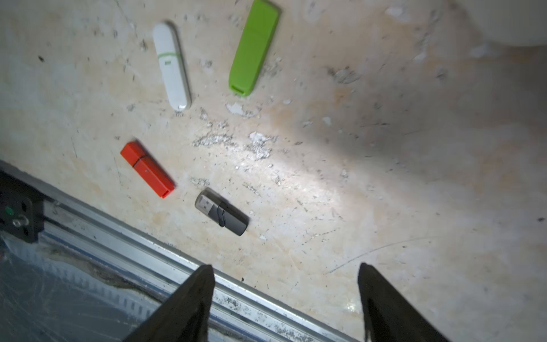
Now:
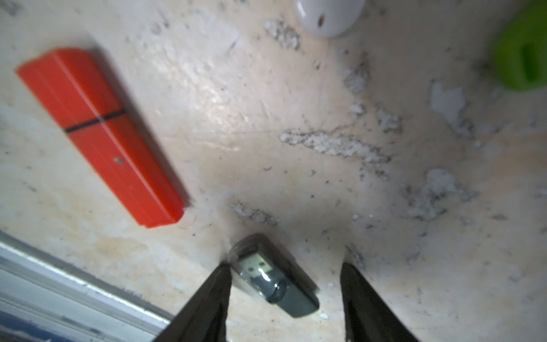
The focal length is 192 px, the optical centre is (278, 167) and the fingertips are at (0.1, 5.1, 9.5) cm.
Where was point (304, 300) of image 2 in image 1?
[237, 221]
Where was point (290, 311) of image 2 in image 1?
[235, 231]
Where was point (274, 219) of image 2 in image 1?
[207, 181]
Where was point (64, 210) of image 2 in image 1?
[140, 203]
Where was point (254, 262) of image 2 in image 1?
[204, 201]
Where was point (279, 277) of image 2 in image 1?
[216, 207]
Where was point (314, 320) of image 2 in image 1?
[259, 242]
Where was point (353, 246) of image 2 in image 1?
[245, 183]
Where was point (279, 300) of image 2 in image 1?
[224, 223]
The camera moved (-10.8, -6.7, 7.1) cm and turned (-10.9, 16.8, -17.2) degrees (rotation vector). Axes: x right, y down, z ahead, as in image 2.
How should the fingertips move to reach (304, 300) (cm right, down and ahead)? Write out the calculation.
In image 1: (237, 221)
Lens distortion: small
With the camera's turn undone = (237, 221) rotated by (10.9, -16.8, 17.2) degrees = (165, 163)
Disparity in x = 165 - 304 = -139 px
Pixels from centre = 165 - 278 = -113 px
Depth = (focal length × move right - pixels from centre × move ahead) / disparity = (192 × (-10.8) - (-113) × 7.1) / (-139) = (-2073.6 - (-802.3)) / (-139) = -1271.3 / (-139) = 9.1 cm
Right of the camera ≈ 1.3 cm
Down from the camera ≈ 5.9 cm
Offset = (right, down, depth) - fingertips = (1.3, 5.9, 9.1) - (0.1, 5.1, 9.5) = (1.2, 0.8, -0.4) cm
Would the fingertips close on that exact spot? yes
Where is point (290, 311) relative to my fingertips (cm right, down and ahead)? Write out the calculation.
In image 1: (235, 231)
Lens distortion: small
With the camera's turn undone = (235, 231) rotated by (10.9, -16.8, 17.2) degrees = (160, 173)
Disparity in y = 173 - 311 = -138 px
Pixels from centre = 173 - 167 = 6 px
Depth = (focal length × move down - pixels from centre × move ahead) / disparity = (192 × (-6.7) - 6 × 7.1) / (-138) = (-1286.4 - 42.6) / (-138) = -1329 / (-138) = 9.6 cm
Right of the camera ≈ 0.6 cm
Down from the camera ≈ 6.7 cm
Offset = (right, down, depth) - fingertips = (0.6, 6.7, 9.6) - (0.1, 5.1, 9.5) = (0.5, 1.6, 0.1) cm
Would the fingertips close on that exact spot? maybe
